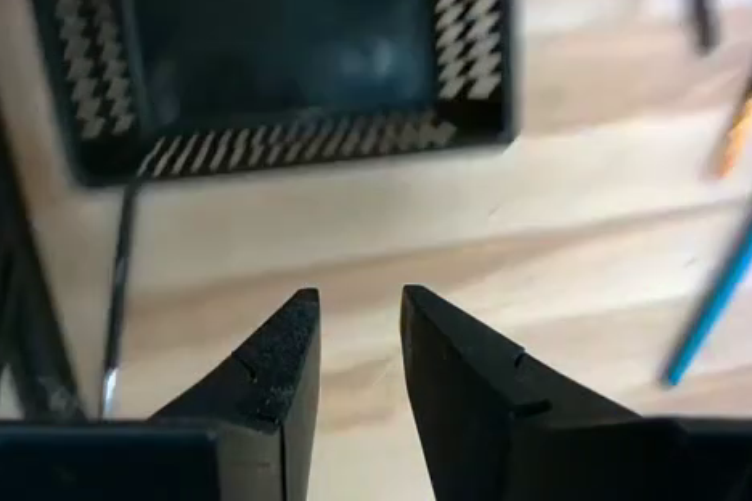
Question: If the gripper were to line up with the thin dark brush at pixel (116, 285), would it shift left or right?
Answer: Left.

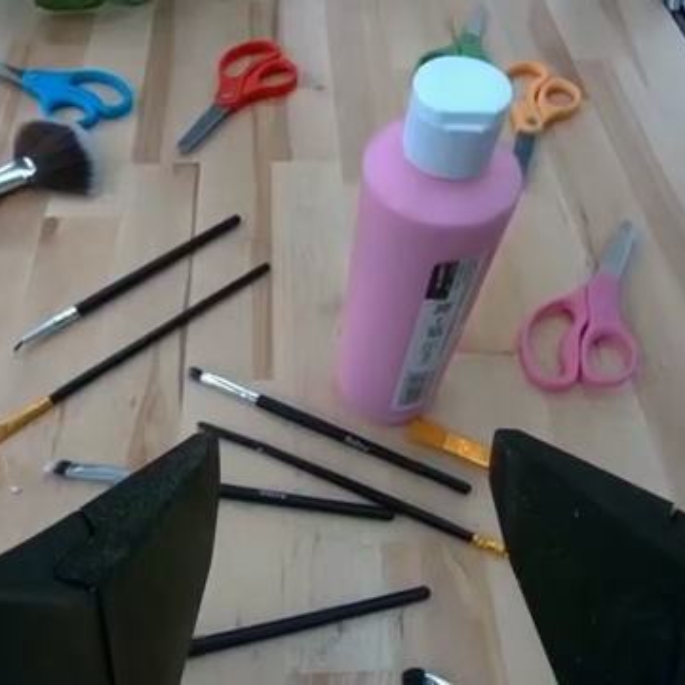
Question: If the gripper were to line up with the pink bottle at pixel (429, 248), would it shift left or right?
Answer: Right.

